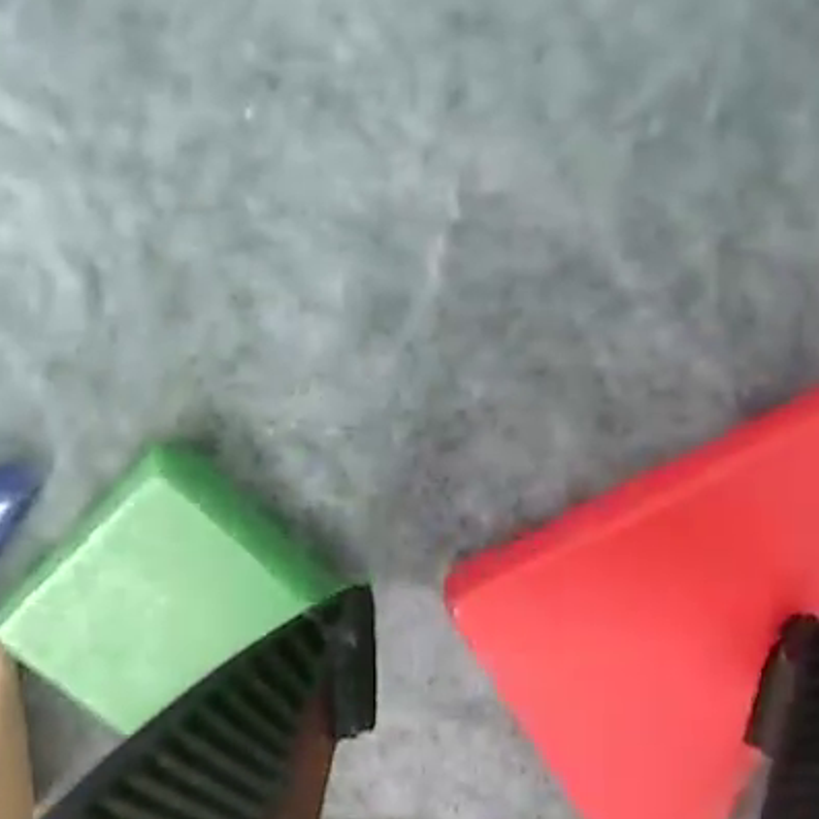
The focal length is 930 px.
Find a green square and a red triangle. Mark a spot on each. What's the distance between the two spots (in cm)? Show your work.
Green square: at (176, 572), depth ≈ 11.8 cm
Red triangle: at (621, 626), depth ≈ 11.5 cm
Gap across the image ≈ 5.6 cm
Depth gap = 11.8 - 11.5 = 0.3 cm
Total distance = √(gap across the image² + depth gap²) = √(5.6² + 0.3²) = 5.6 cm
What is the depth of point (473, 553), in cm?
12.5
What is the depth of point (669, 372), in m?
0.116
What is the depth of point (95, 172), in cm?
10.8
